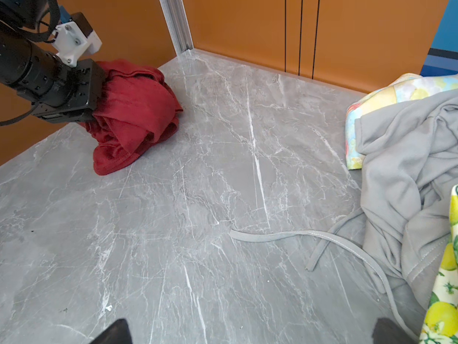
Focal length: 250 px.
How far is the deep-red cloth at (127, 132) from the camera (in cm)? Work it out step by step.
Physical span ~ 16.2 cm
Edge pixels: (118, 169), (145, 67)
Span in pixels = sqrt((145 - 118)**2 + (169 - 67)**2) = 106 px
Distance = focal length * physical span / span in pixels = 250 * 16.2 / 106 = 38.2 cm
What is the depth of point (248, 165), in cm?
39.6
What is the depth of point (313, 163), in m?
0.383
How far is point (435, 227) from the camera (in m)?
0.237
